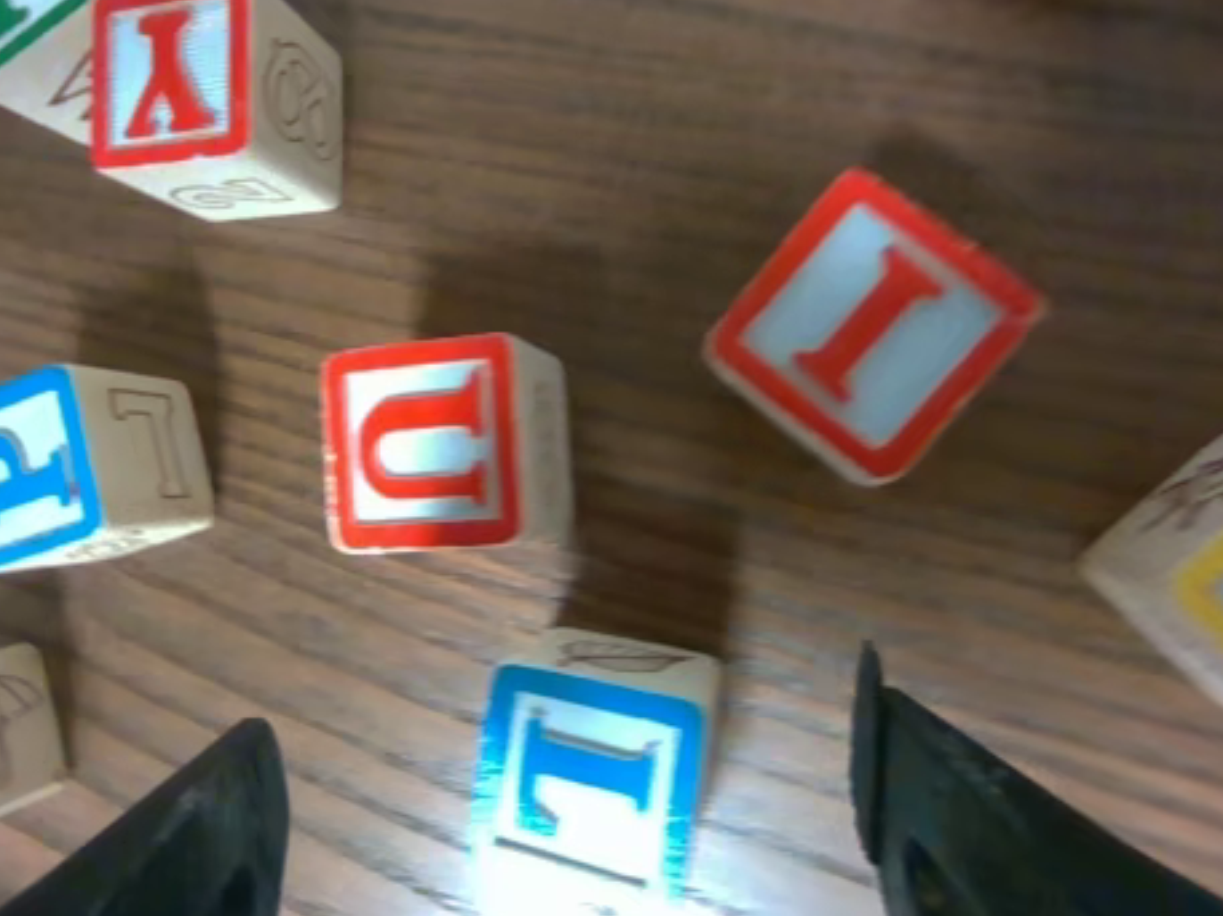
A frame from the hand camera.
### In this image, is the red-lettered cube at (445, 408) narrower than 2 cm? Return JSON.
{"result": false}

